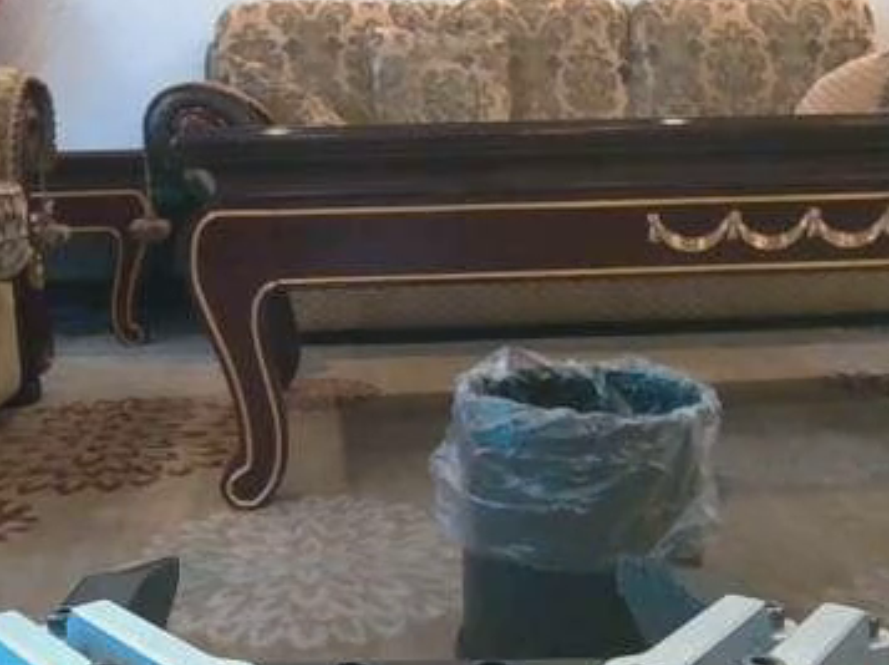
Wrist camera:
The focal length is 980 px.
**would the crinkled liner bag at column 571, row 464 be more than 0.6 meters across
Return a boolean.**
false

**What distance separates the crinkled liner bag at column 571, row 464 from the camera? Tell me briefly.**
0.795 meters.

